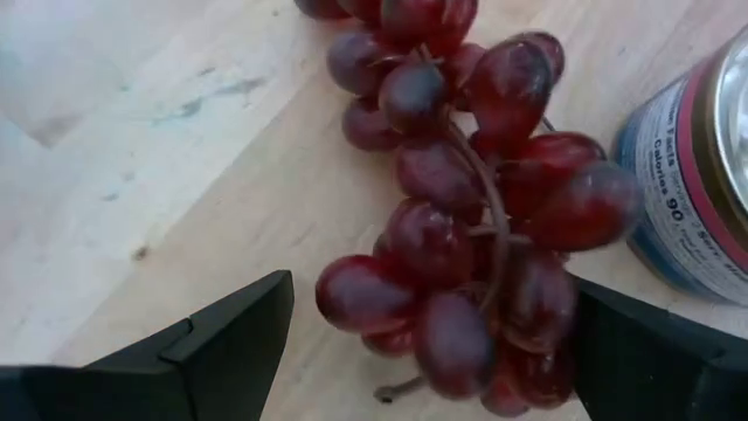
Input: my fingertips and the can at (695, 176), less than 0.1m apart? True or false?
Output: True
Input: gripper has to go right for the grapes at (469, 257)? True or false?
Output: True
Input: camera image wise should i go up or down to be aiming at the grapes at (469, 257)
Output: Up
